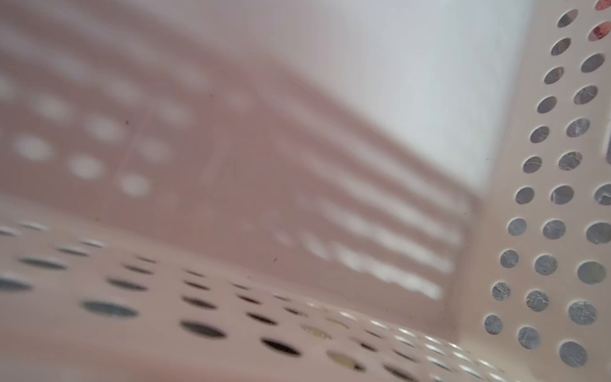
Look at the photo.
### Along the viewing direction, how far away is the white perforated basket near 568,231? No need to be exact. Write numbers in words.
thirteen centimetres

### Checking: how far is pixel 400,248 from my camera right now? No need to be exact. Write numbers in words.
fourteen centimetres

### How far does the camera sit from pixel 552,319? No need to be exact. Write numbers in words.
twelve centimetres

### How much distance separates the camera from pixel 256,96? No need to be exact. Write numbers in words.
twelve centimetres

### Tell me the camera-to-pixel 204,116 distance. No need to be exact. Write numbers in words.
eleven centimetres

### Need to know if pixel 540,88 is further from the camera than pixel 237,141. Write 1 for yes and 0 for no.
1

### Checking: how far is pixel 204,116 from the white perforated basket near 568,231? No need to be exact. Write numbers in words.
fifteen centimetres

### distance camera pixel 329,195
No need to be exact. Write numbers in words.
thirteen centimetres

